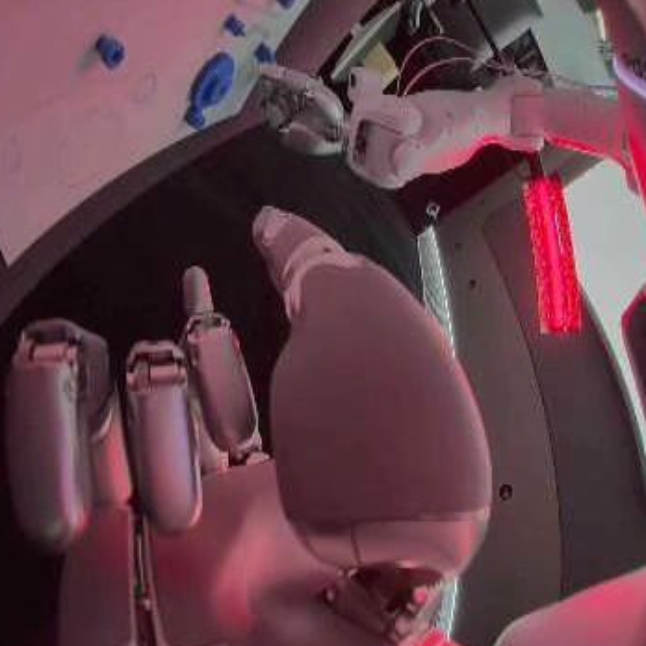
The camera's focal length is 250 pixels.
How much distance lies between the spot at pixel [242, 49] and the spot at pixel [142, 116], point to point?
1) 1.6 cm
2) 14.5 cm
3) 3.4 cm
4) 7.0 cm
2
How much distance lies between the spot at pixel [439, 206] and the spot at pixel [130, 95], point to point?
1) 170.6 cm
2) 294.2 cm
2
How much distance lies between the spot at pixel [71, 153] and the spot at pixel [101, 214], point to point?
1) 26.2 cm
2) 6.2 cm
3) 12.7 cm
4) 3.0 cm
3
